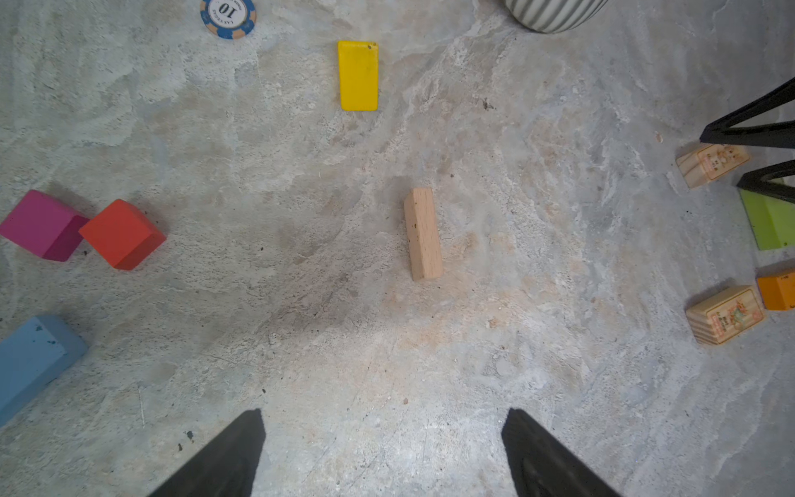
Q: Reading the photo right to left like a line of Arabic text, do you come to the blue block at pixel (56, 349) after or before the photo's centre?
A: after
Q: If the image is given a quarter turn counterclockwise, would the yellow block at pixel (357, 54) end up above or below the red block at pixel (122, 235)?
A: above
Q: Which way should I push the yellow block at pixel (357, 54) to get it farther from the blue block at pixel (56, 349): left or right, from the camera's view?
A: right
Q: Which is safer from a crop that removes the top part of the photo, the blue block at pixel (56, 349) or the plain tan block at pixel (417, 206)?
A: the blue block
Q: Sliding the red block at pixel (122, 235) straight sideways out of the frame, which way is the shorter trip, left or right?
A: left
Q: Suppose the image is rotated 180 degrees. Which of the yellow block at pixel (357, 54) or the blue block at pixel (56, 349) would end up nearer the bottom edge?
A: the yellow block
